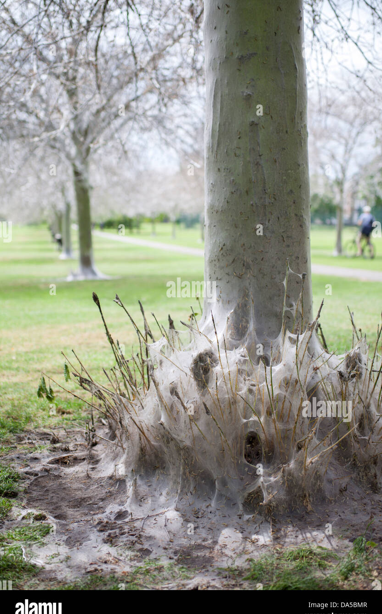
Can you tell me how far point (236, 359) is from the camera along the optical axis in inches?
122

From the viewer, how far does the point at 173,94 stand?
7.29 m

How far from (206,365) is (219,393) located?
181 mm

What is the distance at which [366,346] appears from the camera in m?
3.49

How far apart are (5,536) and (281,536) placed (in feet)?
4.57

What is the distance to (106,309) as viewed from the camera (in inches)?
450

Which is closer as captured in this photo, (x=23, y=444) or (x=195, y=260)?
(x=23, y=444)

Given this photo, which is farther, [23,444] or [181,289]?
[181,289]

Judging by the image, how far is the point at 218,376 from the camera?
3.08 m

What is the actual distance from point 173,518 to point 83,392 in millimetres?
2784

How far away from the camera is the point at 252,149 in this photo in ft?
10.3

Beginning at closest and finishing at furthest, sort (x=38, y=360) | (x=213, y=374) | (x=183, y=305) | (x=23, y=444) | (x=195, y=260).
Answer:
1. (x=213, y=374)
2. (x=23, y=444)
3. (x=38, y=360)
4. (x=183, y=305)
5. (x=195, y=260)

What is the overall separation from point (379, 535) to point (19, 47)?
538cm

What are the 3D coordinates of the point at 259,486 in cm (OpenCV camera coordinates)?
(37, 96, 288)

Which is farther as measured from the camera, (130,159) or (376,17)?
(130,159)

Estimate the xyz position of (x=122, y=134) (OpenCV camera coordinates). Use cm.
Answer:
(-195, -490, 1540)

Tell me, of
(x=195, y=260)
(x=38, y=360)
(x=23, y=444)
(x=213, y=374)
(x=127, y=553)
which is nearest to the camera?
(x=127, y=553)

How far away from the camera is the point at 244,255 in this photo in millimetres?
3200

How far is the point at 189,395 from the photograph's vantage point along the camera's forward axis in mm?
3154

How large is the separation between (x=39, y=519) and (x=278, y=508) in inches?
51.1

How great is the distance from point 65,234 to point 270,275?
2541cm

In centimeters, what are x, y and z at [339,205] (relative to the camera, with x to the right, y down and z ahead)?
(690, -469, 2512)

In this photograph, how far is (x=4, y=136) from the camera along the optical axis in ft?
41.7
